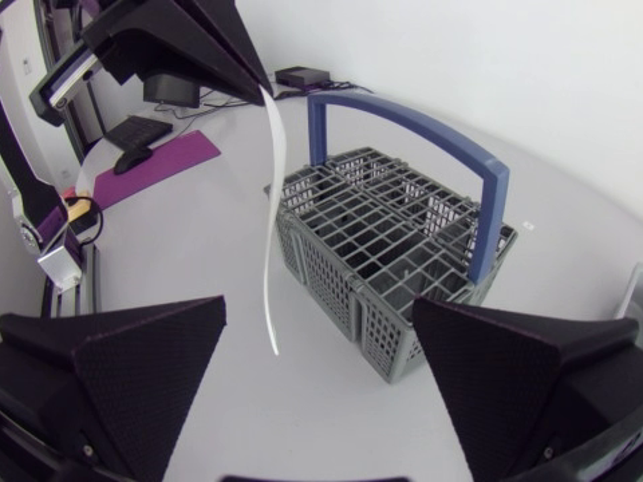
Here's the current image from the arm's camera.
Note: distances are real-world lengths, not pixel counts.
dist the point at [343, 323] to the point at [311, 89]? 93.9 cm
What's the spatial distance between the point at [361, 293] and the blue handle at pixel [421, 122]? 12.6 cm
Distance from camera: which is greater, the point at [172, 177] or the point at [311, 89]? the point at [311, 89]
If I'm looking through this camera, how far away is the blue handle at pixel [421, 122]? 18.5 cm
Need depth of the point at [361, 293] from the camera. 21.4 cm
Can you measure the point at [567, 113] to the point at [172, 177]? 89.1 cm
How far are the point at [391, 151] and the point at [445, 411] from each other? 50.8 cm
